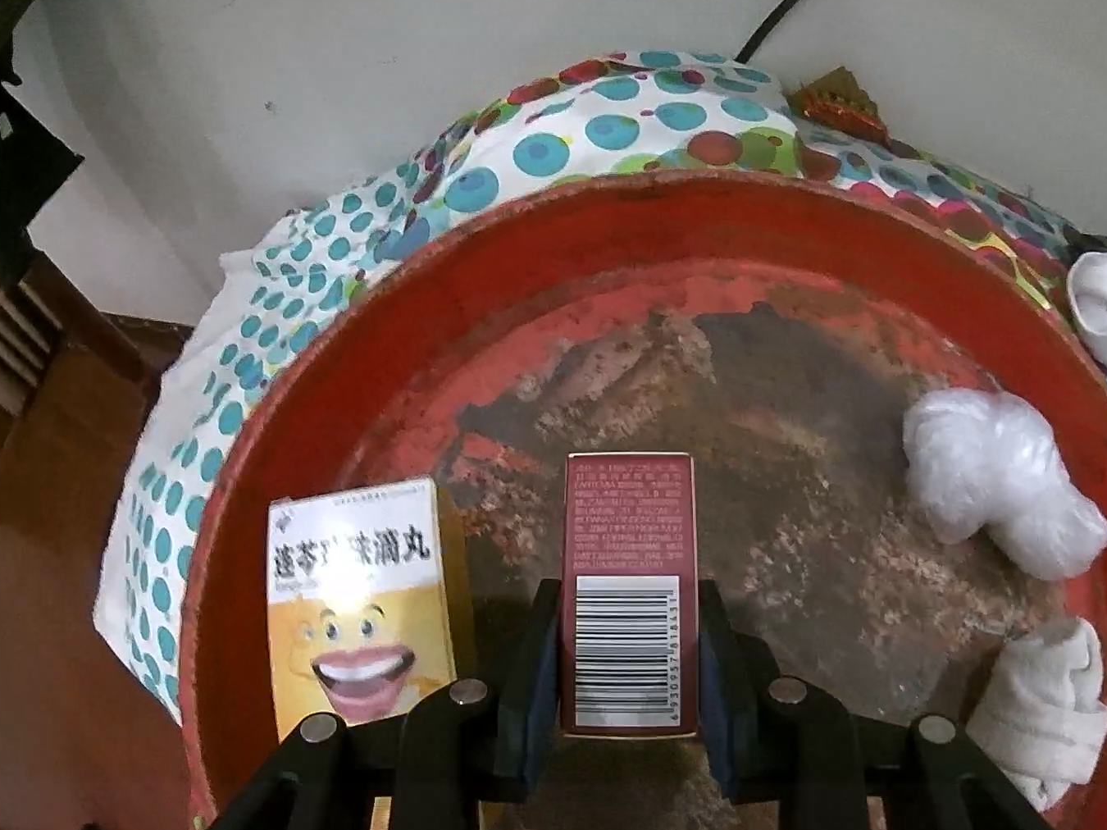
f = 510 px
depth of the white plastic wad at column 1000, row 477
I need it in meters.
0.117 meters

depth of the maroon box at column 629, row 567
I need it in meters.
0.104 meters

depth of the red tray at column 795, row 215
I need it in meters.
0.165 meters

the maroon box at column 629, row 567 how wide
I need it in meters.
0.028 meters

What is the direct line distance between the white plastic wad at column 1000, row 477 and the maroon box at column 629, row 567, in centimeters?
11.0 centimeters

